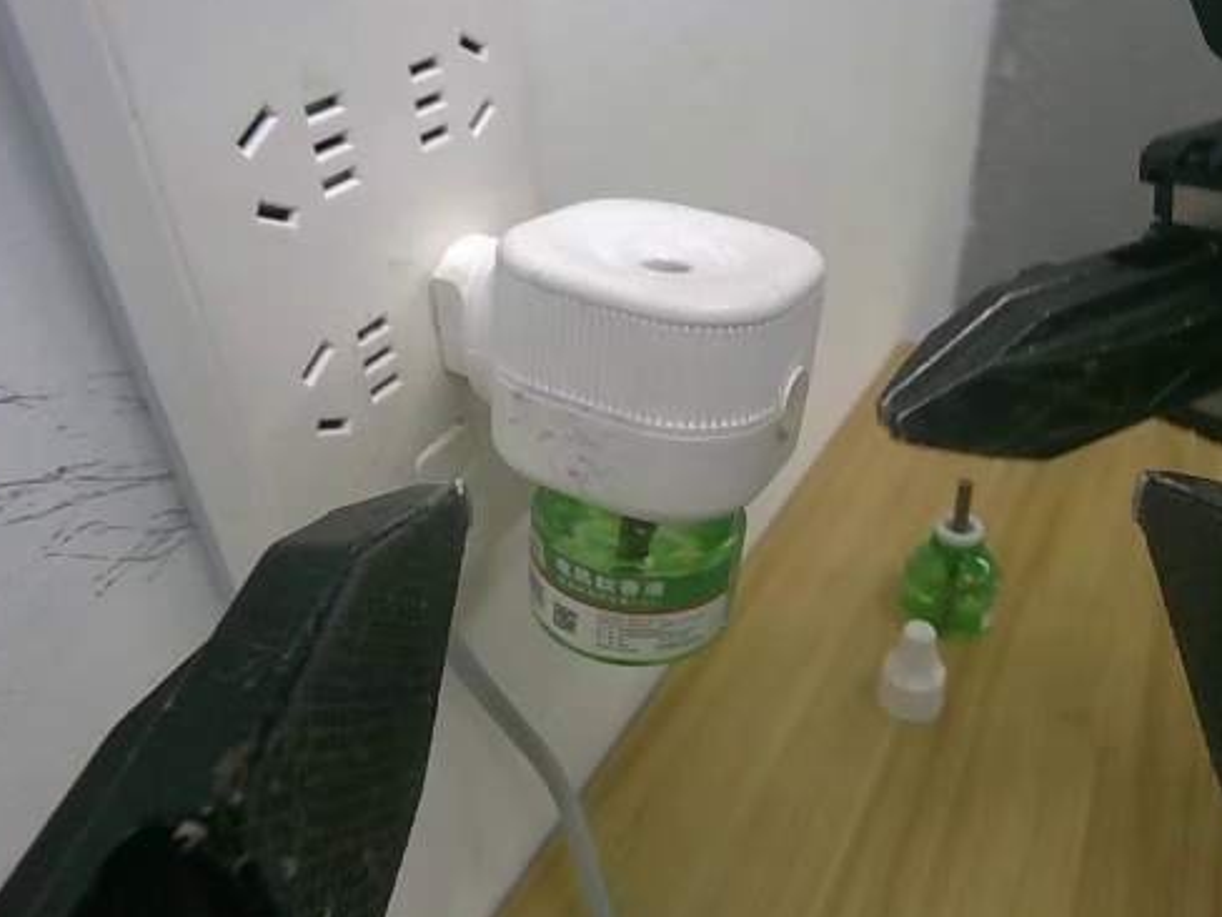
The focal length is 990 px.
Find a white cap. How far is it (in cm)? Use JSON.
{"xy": [912, 680], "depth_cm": 40.3}
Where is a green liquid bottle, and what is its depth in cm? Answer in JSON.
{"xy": [634, 562], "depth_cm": 18.6}
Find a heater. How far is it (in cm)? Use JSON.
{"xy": [654, 339], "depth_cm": 15.6}
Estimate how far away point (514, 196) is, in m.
0.217
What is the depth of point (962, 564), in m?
0.433
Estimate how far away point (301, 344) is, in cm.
15.9
